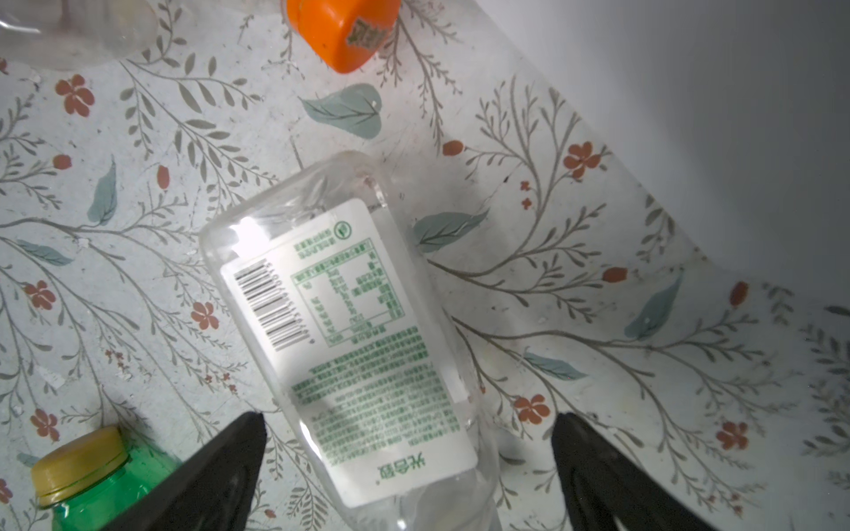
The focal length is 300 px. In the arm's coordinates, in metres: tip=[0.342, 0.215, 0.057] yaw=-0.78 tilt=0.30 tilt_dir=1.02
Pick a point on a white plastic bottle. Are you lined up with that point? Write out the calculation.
White plastic bottle: pixel (317, 268)
Going straight down, the gripper lands at: (408, 414)
Offset right in the picture: about -0.027 m
Offset up in the picture: about 0.048 m
Picture right, in the arm's axes = (cos(yaw), sin(yaw)) = (cos(-0.78), sin(-0.78)) = (0.711, -0.703)
Picture up, in the arm's axes = (-sin(yaw), cos(yaw)) = (0.703, 0.711)
Move = offset right * picture right + offset up * picture up = -0.027 * (0.711, -0.703) + 0.048 * (0.703, 0.711) = (0.015, 0.053) m
Goal = tip + move = (0.342, 0.215) + (0.015, 0.053) = (0.357, 0.268) m
Length of the move = sqrt(0.015^2 + 0.053^2) = 0.055 m
Lined up (within 0.02 m)? 0.055 >= 0.02, so no
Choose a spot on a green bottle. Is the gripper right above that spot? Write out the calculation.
Green bottle: pixel (93, 476)
Going straight down, the gripper lands at: (408, 414)
Offset right in the picture: about -0.153 m
Offset up in the picture: about -0.054 m
Picture right, in the arm's axes = (cos(yaw), sin(yaw)) = (cos(-0.78), sin(-0.78)) = (0.711, -0.703)
Picture up, in the arm's axes = (-sin(yaw), cos(yaw)) = (0.703, 0.711)
Move = offset right * picture right + offset up * picture up = -0.153 * (0.711, -0.703) + (-0.054) * (0.703, 0.711) = (-0.147, 0.069) m
Goal = tip + move = (0.342, 0.215) + (-0.147, 0.069) = (0.195, 0.284) m
Length of the move = sqrt((-0.147)^2 + 0.069^2) = 0.162 m
Lined up (within 0.02 m)? 0.162 >= 0.02, so no
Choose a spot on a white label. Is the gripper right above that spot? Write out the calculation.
White label: pixel (364, 369)
Going straight down, the gripper lands at: (408, 414)
Offset right in the picture: about -0.015 m
Offset up in the picture: about 0.015 m
Picture right, in the arm's axes = (cos(yaw), sin(yaw)) = (cos(-0.78), sin(-0.78)) = (0.711, -0.703)
Picture up, in the arm's axes = (-sin(yaw), cos(yaw)) = (0.703, 0.711)
Move = offset right * picture right + offset up * picture up = -0.015 * (0.711, -0.703) + 0.015 * (0.703, 0.711) = (0.000, 0.021) m
Goal = tip + move = (0.342, 0.215) + (0.000, 0.021) = (0.342, 0.236) m
Length of the move = sqrt(0.000^2 + 0.021^2) = 0.021 m
Lined up (within 0.02 m)? 0.021 >= 0.02, so no
